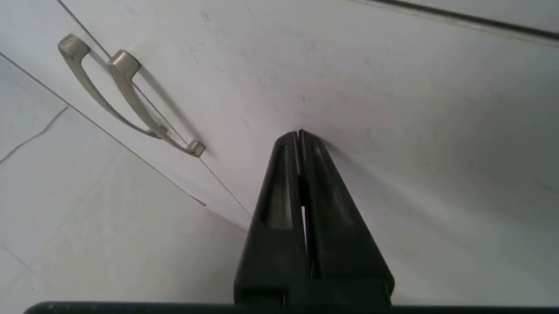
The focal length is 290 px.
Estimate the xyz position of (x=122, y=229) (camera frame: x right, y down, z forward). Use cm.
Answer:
(-49.6, 23.6, 90.9)

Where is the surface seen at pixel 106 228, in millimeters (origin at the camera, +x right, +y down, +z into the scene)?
(-557, 237, 922)

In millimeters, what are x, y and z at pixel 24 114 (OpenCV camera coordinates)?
(-1103, -180, 1238)

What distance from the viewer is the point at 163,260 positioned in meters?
0.839

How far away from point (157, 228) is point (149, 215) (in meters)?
0.057

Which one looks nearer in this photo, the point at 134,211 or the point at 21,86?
the point at 134,211

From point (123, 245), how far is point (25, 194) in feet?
1.616

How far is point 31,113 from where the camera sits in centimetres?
123.3

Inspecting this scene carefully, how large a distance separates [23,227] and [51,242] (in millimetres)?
150

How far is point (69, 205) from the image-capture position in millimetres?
988

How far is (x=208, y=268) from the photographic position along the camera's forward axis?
2.645 feet

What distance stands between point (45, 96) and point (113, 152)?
528mm

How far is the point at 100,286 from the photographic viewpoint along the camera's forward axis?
857mm

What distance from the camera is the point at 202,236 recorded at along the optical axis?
83.7cm

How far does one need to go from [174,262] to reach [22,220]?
0.629 meters

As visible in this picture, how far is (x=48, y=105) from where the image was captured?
1.232 meters

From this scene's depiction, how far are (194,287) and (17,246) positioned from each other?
2.222 feet

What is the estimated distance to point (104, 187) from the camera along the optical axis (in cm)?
99.1

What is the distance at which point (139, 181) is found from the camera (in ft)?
3.205

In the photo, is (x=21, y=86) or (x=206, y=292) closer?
(x=206, y=292)

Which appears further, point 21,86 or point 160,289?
point 21,86
